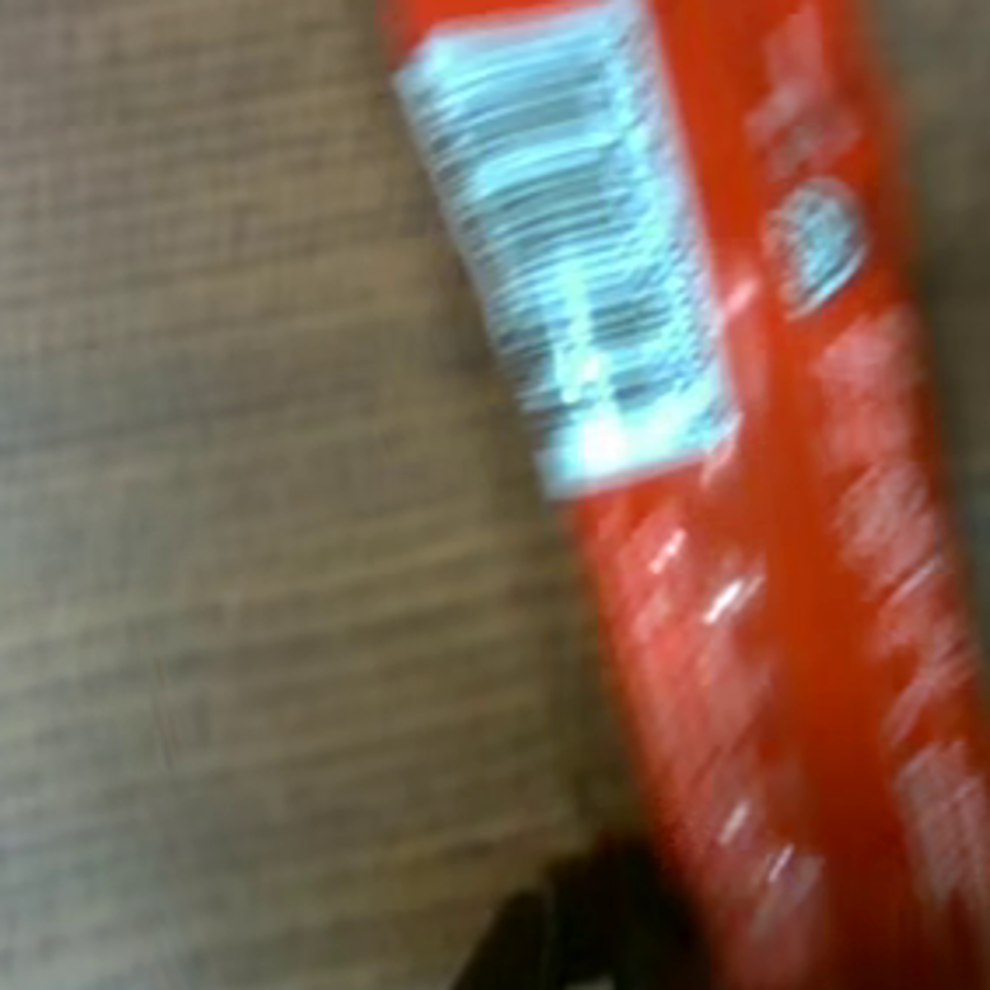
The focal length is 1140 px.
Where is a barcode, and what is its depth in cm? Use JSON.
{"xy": [540, 106], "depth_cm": 8.0}
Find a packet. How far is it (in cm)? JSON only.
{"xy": [634, 78], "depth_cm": 8.1}
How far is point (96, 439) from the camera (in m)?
0.09
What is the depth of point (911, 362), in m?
0.09
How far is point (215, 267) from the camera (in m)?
0.09
